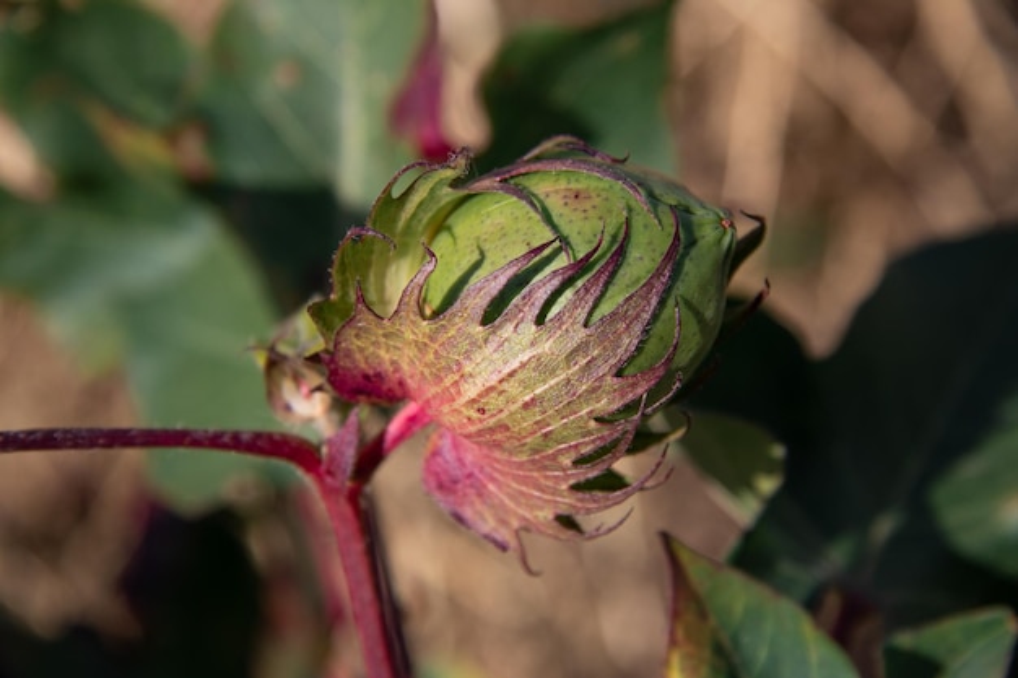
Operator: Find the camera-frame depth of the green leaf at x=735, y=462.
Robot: 244 millimeters.
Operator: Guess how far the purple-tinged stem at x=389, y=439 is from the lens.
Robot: 208 millimeters.
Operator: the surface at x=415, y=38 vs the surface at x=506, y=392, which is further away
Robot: The surface at x=415, y=38.
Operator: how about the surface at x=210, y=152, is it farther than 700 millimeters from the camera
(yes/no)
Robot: No.
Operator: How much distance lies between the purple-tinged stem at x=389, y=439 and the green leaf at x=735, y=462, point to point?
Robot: 54 millimeters.
